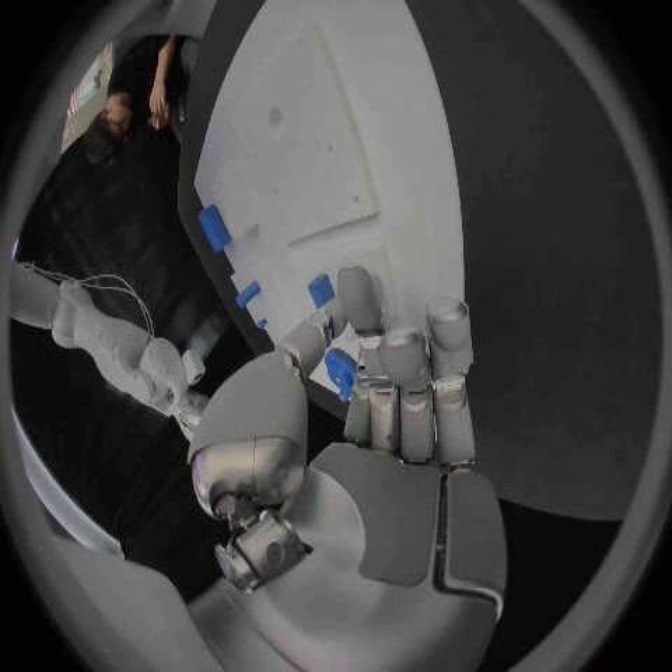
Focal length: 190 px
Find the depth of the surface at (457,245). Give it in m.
0.092 m.
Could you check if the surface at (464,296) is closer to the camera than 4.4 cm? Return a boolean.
False
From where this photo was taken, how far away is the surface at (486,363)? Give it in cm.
12.0 cm.
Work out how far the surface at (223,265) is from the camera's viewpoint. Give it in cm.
39.0 cm.
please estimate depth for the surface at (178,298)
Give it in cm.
58.4 cm.
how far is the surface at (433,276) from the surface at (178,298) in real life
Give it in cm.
84.2 cm.
